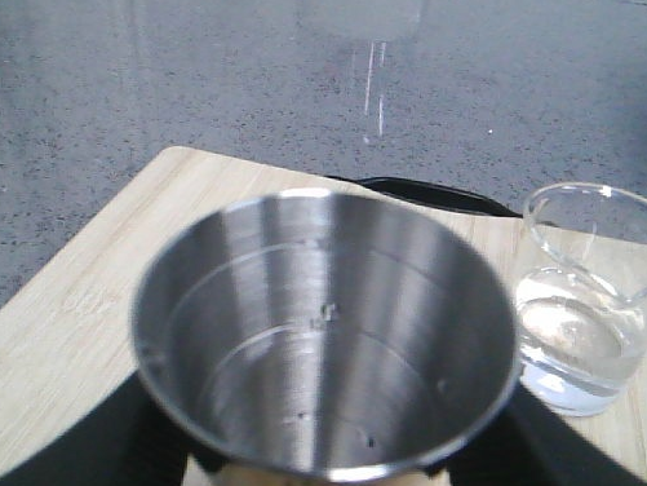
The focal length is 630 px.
Guess how far the spot at (x=369, y=380) is from the lens.
A. 19 cm B. 12 cm
Answer:
B
Guess how far the spot at (x=368, y=34) is from the lens.
A. 52 cm B. 22 cm C. 34 cm
Answer:
A
Guess how far the spot at (x=548, y=335) is from the lens.
A. 32 cm B. 22 cm C. 15 cm
Answer:
B
Guess how far the spot at (x=174, y=353) is from the lens.
A. 5 cm B. 2 cm C. 10 cm
Answer:
C
Guess how far the spot at (x=5, y=432) is from the lens.
A. 11 cm B. 19 cm
Answer:
B
Guess how far the spot at (x=39, y=127) is from the lens.
A. 65 cm B. 21 cm C. 37 cm D. 116 cm
Answer:
C
Determine whether the spot at (x=455, y=175) is located at a distance greater than 26 cm from the camera.
A. Yes B. No
Answer:
A
Roughly how far is the spot at (x=369, y=380) from the spot at (x=174, y=353) in the actual scene?
A. 9 cm B. 4 cm C. 6 cm D. 3 cm
Answer:
B
